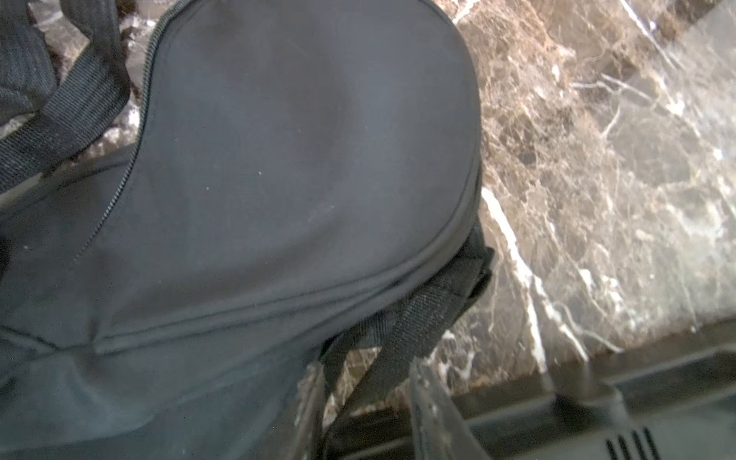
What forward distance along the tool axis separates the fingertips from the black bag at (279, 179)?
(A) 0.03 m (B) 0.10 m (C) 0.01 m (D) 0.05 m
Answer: D
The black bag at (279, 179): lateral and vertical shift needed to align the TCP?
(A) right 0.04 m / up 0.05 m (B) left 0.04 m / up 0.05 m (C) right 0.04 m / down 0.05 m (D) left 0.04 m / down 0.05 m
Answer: B
